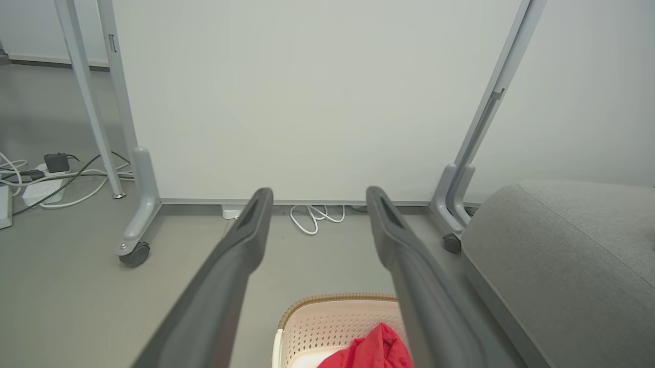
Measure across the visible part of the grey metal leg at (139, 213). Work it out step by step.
True size ≈ 24.0 cm
Edges: (133, 249), (150, 159)
Apparent size = √((150 − 133)² + (249 − 159)²) = 92 px
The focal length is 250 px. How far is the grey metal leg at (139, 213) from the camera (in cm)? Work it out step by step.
Distance = focal length × true size / apparent size = 250 × 24.0 / 92 = 65.2 cm
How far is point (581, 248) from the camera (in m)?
0.409
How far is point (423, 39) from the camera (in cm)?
62.7
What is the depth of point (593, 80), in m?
0.753
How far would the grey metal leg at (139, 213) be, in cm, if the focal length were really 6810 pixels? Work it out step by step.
Distance = focal length × true size / apparent size = 6810 × 24.0 / 92 = 1776.5 cm
